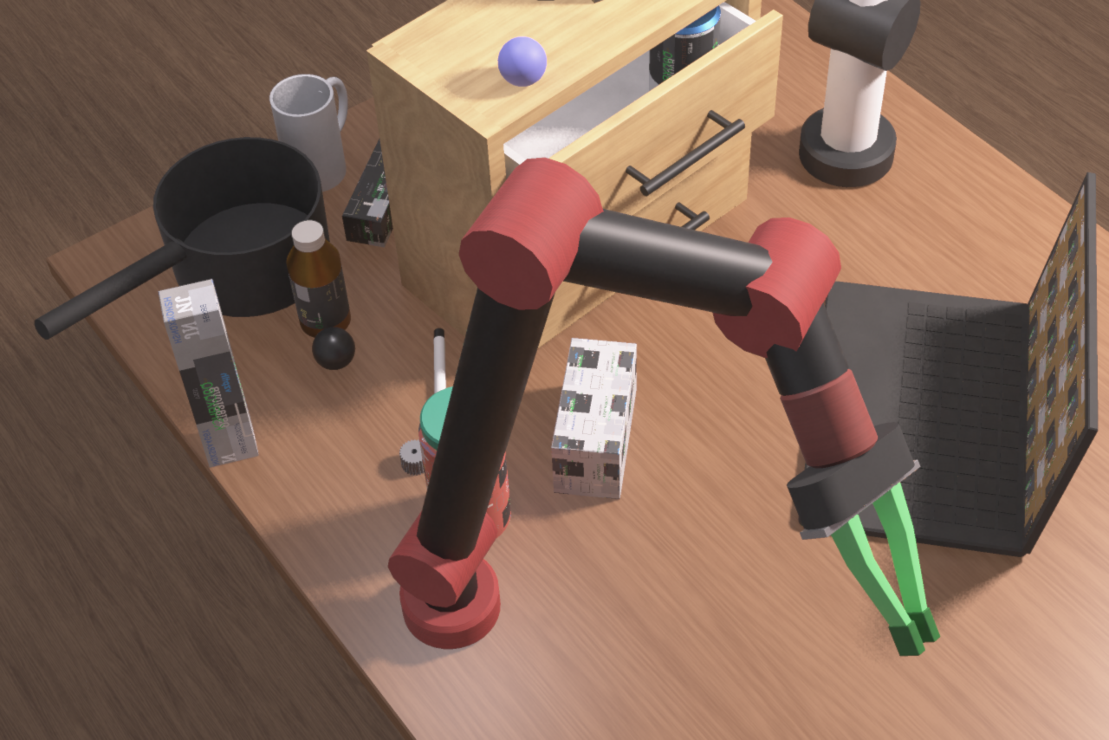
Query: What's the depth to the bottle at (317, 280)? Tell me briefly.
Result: The depth is 1.66 meters.
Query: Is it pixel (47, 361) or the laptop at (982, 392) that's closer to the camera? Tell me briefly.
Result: The closer one is the laptop at (982, 392).
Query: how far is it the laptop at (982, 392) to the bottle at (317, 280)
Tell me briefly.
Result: Roughly 0.65 meters.
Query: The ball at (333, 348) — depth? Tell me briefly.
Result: 1.67 meters from the camera.
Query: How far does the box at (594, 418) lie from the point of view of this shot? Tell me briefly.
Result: Estimated at 1.56 meters.
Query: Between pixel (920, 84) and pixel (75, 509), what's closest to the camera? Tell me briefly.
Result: Should be pixel (75, 509).
